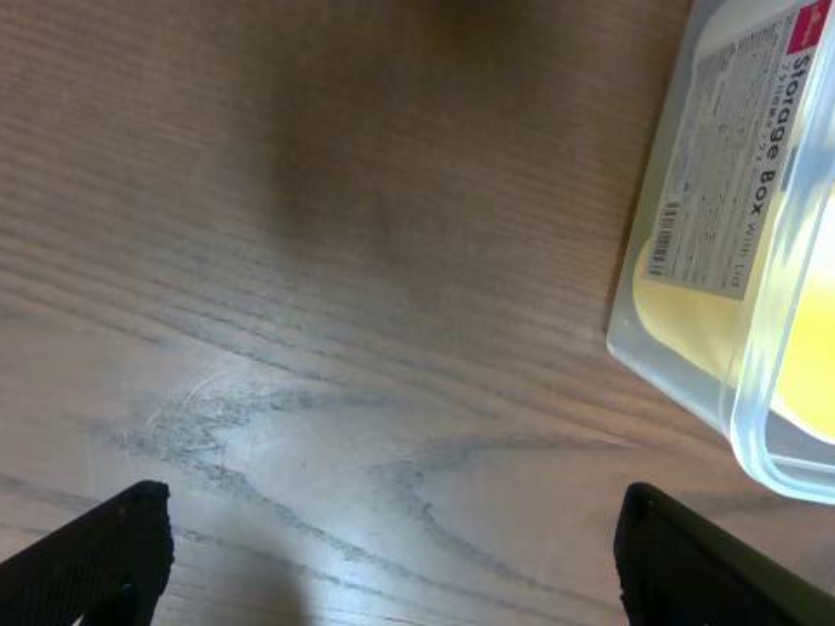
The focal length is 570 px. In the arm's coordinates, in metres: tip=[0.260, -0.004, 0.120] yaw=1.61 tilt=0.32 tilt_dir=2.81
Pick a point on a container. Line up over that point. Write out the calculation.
Container: at (774, 318)
Where the gripper would land: (354, 351)
Offset right in the picture ≈ 0.098 m
Offset up in the picture ≈ 0.028 m
Picture right, in the arm's axes = (cos(yaw), sin(yaw)) = (cos(1.61), sin(1.61)) = (-0.039, 0.999)
Picture up, in the arm's axes = (-sin(yaw), cos(yaw)) = (-0.999, -0.039)
Move = offset right × picture right + offset up × picture up = 0.098 × (-0.039, 0.999) + 0.028 × (-0.999, -0.039) = (-0.032, 0.097) m
Target = tip + move = (0.260, -0.004) + (-0.032, 0.097) = (0.228, 0.093) m
Distance to move = √((-0.032)² + 0.097²) = 0.102 m
Already lined up (within 0.02 m)? 0.102 ≥ 0.02, so no
